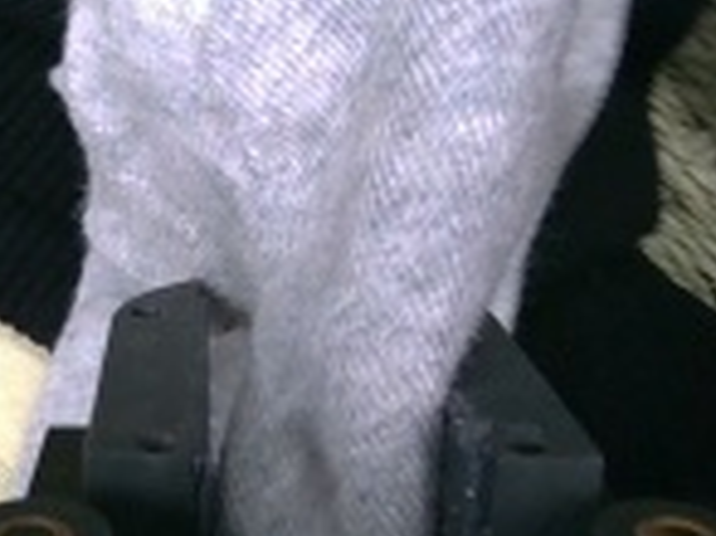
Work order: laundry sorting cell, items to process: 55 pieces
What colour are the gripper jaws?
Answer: The jaws are dark grey, close to black.
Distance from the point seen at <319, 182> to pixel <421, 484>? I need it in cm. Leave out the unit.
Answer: 2.7
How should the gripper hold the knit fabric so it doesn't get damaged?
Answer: Gently, without snagging the knit
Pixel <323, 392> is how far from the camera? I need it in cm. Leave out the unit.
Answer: 8.7
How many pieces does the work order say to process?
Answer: The work order says to process 55 pieces.
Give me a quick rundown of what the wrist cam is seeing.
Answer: A piece of light knit fabric fills most of the view, with its lower part bunched between two dark gripper jaws. The background is mostly black, with a pale cream item at the left edge and a textured beige one at the upper right.
